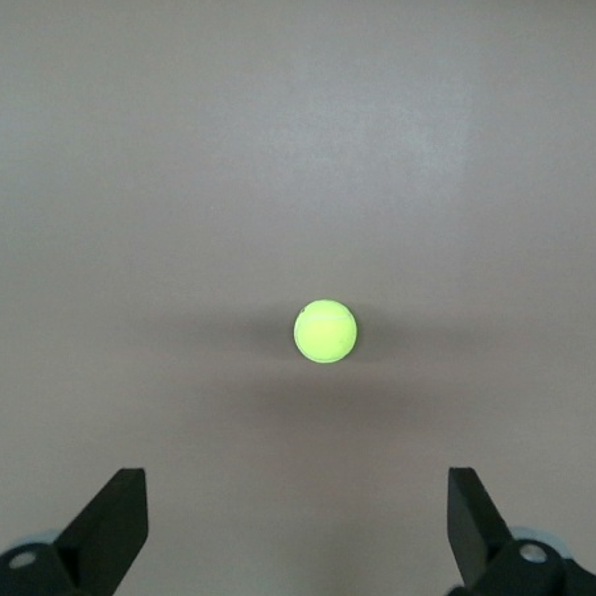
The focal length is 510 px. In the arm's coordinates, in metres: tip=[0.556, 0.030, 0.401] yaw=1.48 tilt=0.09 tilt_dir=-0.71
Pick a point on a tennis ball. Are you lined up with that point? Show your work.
Tennis ball: at (325, 325)
Where the gripper would land: (340, 283)
Error right in the image: about -0.010 m
Error up in the image: about -0.018 m
Image right, in the arm's axes = (cos(yaw), sin(yaw)) = (cos(1.48), sin(1.48)) = (0.091, 0.996)
Image up, in the arm's axes = (-sin(yaw), cos(yaw)) = (-0.996, 0.091)
Move = error right * image right + error up * image up = -0.010 * (0.091, 0.996) + (-0.018) * (-0.996, 0.091) = (0.017, -0.012) m
Goal = tip + move = (0.556, 0.030) + (0.017, -0.012) = (0.573, 0.018) m
Distance to move = sqrt(0.017^2 + (-0.012)^2) = 0.021 m
Lined up (within 0.02 m)? 0.021 >= 0.02, so no
